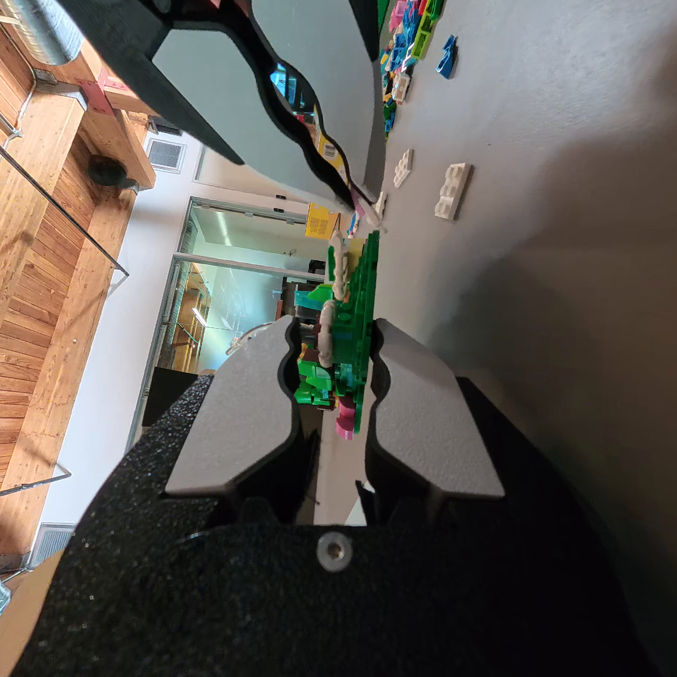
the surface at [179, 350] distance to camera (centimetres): 394
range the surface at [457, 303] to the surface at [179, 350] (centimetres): 439
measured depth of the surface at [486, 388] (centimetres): 11
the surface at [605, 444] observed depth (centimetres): 7
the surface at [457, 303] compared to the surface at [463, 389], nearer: surface at [463, 389]
